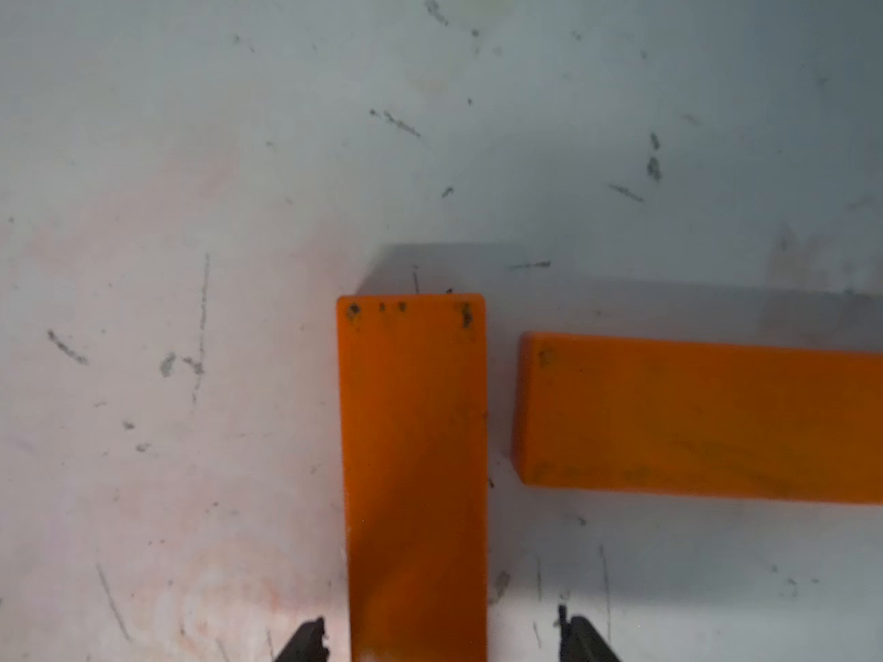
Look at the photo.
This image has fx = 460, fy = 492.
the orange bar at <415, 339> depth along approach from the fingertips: 1.6 cm
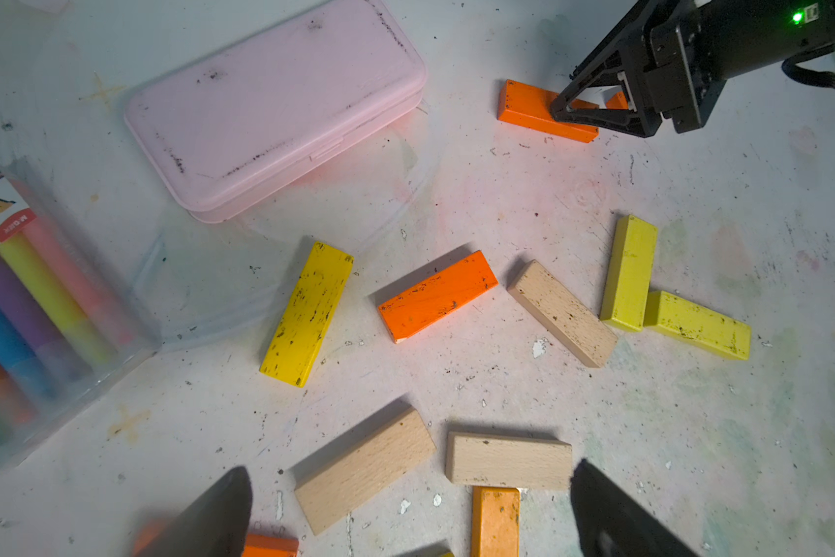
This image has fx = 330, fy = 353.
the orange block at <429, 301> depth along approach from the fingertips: 14.2 cm
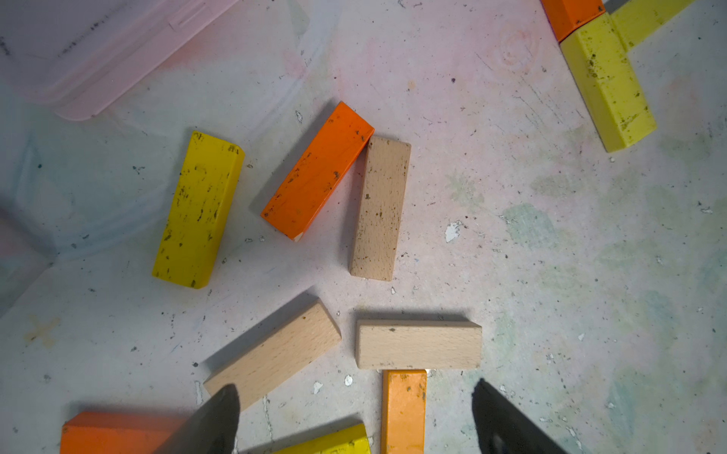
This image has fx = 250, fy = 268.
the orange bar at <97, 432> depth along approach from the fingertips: 2.9 cm
